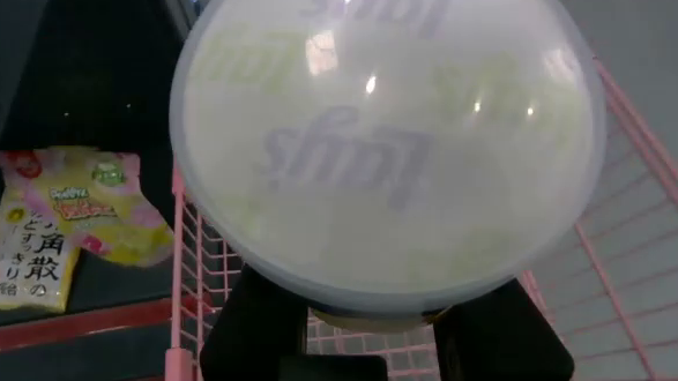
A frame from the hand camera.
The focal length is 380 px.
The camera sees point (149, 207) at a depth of 45.4 cm.
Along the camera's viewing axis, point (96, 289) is 54.0 cm out.
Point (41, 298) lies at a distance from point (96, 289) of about 6.9 cm.
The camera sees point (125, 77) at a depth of 53.5 cm.
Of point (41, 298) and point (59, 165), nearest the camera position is point (59, 165).
